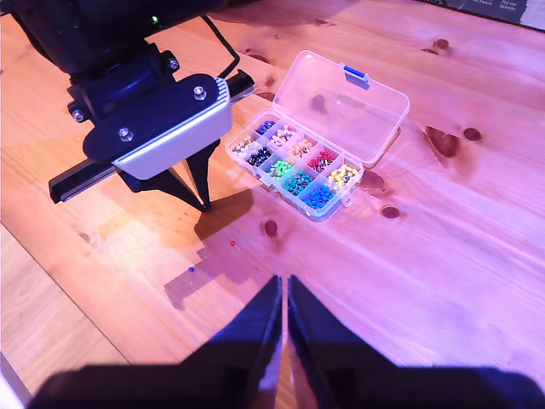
From where this photo was taken, how far away is the red pin at (233, 244)? Give it in centimetres.
Answer:
~33.2 cm
What distance is the point at (295, 31) from the camera at? Give it in centimetres.
Answer:
~47.6 cm
I need to know if the point at (412, 264) is closer than 70 cm to the camera. Reply YES or NO.
Answer:
YES
does the camera sit more than 10 cm from the point at (434, 233)
Reply YES or NO.
Answer:
YES
What's the camera's distance to the point at (329, 94)? Give it in centimetres.
Answer:
~40.8 cm
